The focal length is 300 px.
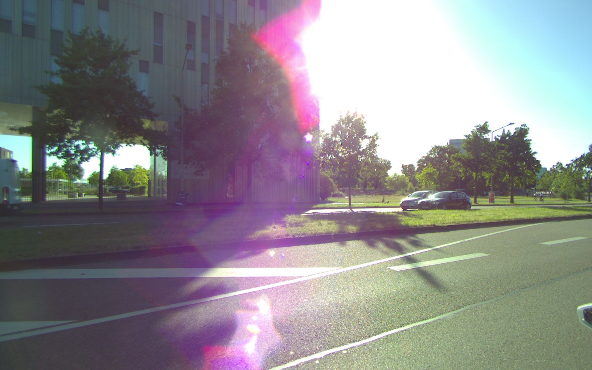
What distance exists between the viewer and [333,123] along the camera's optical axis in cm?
2960

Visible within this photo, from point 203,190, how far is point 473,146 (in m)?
33.0

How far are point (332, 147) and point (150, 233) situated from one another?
72.1ft

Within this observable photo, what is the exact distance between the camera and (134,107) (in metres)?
17.6

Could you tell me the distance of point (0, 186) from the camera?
1130 cm

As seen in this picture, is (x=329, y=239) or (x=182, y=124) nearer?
(x=329, y=239)

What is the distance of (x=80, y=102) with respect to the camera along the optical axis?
58.7ft

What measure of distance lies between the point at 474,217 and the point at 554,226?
2.75 m

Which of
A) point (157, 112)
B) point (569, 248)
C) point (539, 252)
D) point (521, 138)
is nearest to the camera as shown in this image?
point (539, 252)

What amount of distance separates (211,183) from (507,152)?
4190 cm

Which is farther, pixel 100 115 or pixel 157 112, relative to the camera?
pixel 157 112

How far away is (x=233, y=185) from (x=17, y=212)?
747 inches

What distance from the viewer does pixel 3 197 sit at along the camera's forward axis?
1135 centimetres

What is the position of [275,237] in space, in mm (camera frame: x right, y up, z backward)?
(-575, -1206, -7525)

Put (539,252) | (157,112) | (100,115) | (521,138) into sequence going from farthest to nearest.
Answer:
(521,138) > (157,112) > (100,115) > (539,252)

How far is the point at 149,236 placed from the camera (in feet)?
21.8

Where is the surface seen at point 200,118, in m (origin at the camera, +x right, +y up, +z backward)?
(-6.76, 4.60, -21.09)

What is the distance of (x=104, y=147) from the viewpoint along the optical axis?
59.5ft

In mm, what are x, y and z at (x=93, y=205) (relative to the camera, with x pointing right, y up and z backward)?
(-14544, -1257, -21530)

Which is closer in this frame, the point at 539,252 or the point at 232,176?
the point at 539,252

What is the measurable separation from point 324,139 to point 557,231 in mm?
18656

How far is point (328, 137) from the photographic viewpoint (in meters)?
26.7

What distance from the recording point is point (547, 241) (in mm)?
8368
